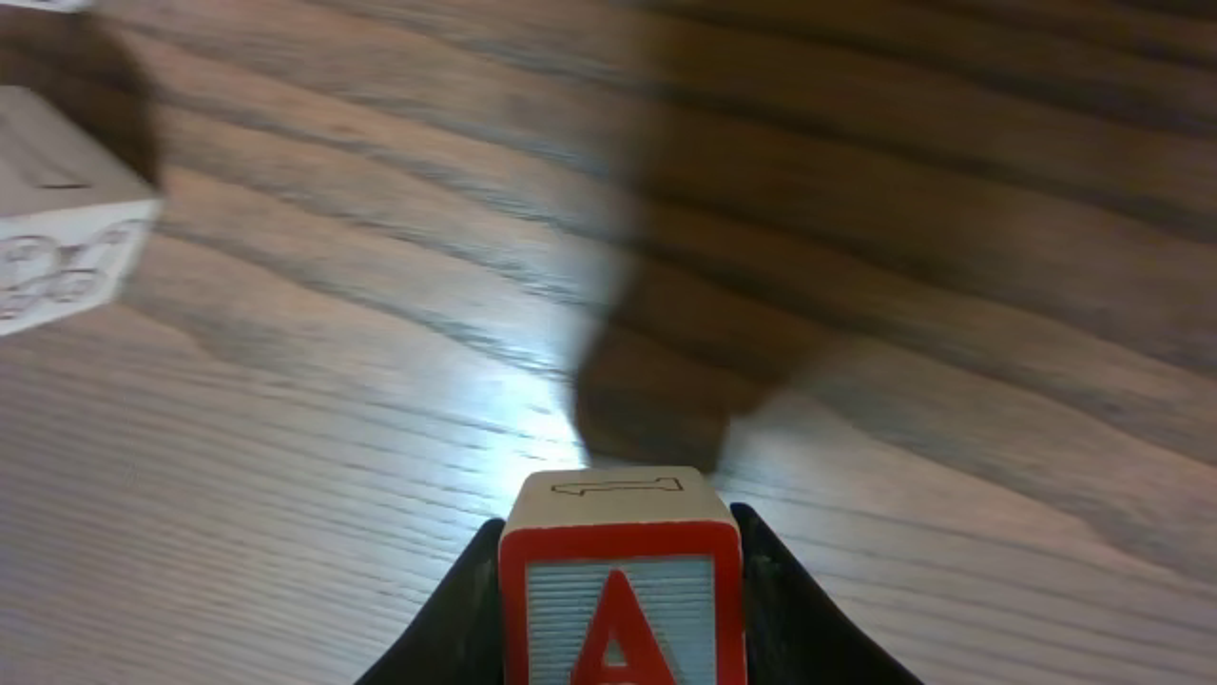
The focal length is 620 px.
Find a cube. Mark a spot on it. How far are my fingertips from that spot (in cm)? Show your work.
Where the fingertips would meet: pixel (601, 566), depth ≈ 9.5 cm
Cube: pixel (618, 545), depth ≈ 7.5 cm
Ahead = object depth - fingertip depth = 7.5 - 9.5 = -2.0 cm
Right of the fingertips ≈ 0.2 cm
Down from the fingertips ≈ -1.0 cm
Straight-line distance = sqrt(ahead^2 + right^2 + down^2) = sqrt((-2.0)^2 + 0.2^2 + (-1.0)^2) = 2.2 cm
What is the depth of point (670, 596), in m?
0.075
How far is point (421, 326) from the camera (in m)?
0.115
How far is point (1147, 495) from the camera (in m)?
0.105
